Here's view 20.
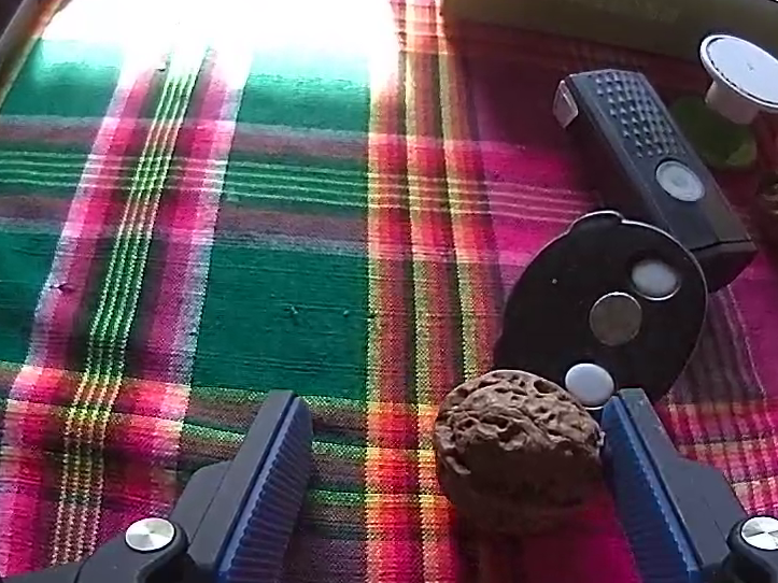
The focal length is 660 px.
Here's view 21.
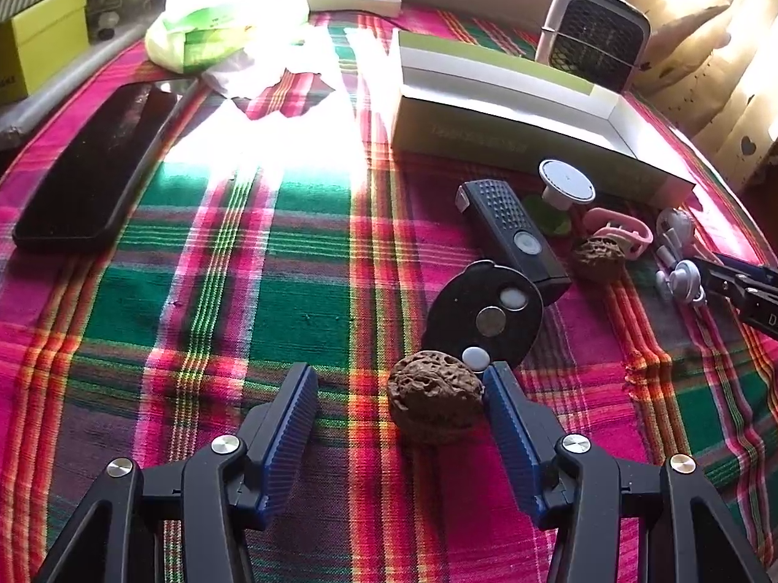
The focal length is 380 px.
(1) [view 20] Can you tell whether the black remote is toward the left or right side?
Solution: Right
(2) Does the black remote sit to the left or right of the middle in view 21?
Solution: Right
